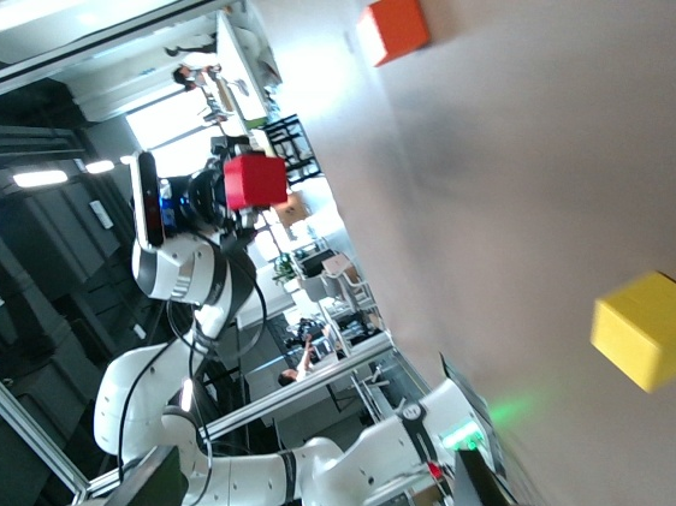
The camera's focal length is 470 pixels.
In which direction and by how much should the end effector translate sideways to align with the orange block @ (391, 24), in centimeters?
It's 5.1 cm to the right.
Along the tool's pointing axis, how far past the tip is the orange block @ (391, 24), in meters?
0.317 m along the approach axis.
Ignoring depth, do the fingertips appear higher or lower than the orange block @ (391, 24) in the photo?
The fingertips are lower in the photo.
